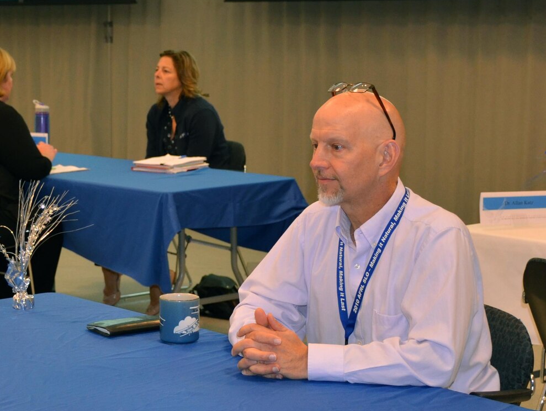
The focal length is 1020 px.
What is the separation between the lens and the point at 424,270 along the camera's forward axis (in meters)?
1.99

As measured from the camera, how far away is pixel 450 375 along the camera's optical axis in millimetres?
1861

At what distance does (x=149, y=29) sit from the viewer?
7.08 metres

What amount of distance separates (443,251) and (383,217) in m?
0.18

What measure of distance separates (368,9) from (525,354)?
4019 mm

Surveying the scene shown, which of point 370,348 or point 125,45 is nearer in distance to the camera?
point 370,348

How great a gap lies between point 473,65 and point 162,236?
86.5 inches

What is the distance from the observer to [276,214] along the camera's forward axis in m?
4.66

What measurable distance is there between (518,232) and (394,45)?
231 cm

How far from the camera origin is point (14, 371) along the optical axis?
1.92 meters

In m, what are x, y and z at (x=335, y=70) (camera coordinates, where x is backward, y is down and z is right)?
(-6.16, -0.81, 0.37)

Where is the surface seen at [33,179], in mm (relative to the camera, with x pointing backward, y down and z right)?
(-4694, -122, -1111)

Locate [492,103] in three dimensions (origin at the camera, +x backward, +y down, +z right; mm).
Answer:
(-5479, -542, 1167)

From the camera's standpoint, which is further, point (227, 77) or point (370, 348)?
point (227, 77)

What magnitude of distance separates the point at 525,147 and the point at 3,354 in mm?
3884

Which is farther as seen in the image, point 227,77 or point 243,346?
point 227,77

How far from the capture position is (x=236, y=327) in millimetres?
2081

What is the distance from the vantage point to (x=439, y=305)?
6.31ft

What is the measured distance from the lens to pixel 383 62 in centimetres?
591

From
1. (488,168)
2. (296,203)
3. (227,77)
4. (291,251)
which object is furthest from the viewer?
(227,77)

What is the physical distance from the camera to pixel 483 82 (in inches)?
216

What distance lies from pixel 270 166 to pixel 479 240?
116 inches

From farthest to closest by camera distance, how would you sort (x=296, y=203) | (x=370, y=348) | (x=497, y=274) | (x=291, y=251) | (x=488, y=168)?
(x=488, y=168), (x=296, y=203), (x=497, y=274), (x=291, y=251), (x=370, y=348)
